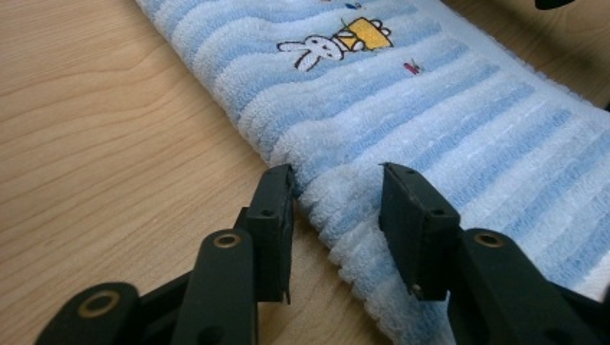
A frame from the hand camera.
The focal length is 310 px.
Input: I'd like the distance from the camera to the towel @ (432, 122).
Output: The camera is 11.7 centimetres from the towel @ (432, 122).
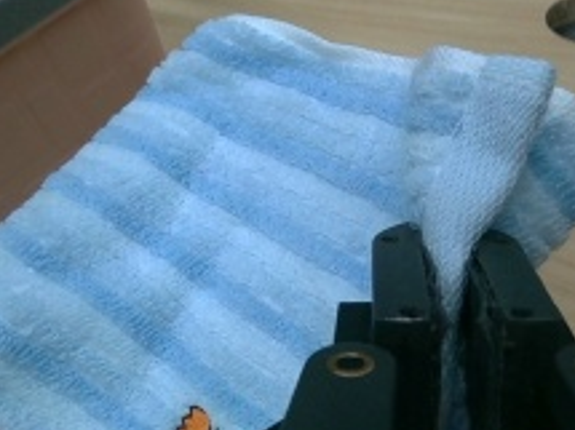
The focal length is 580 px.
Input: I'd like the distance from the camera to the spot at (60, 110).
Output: The camera is 27.6 centimetres from the spot at (60, 110).
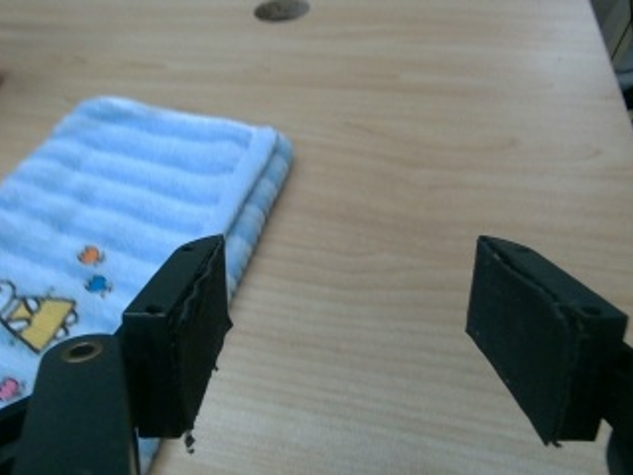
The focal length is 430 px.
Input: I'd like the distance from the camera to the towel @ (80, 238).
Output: The camera is 19.6 centimetres from the towel @ (80, 238).
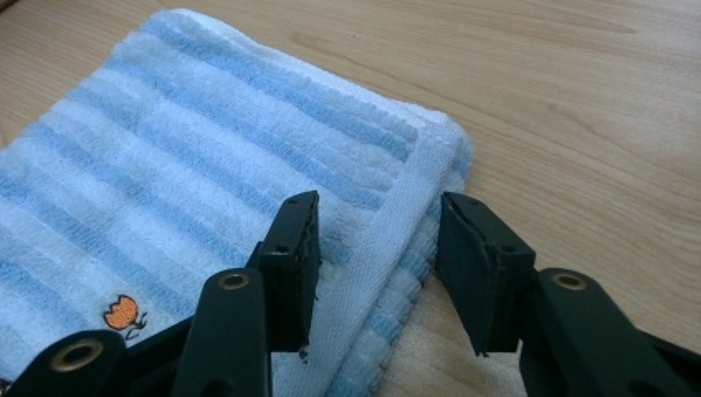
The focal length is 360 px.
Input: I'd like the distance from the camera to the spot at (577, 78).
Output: The camera is 14.6 centimetres from the spot at (577, 78).
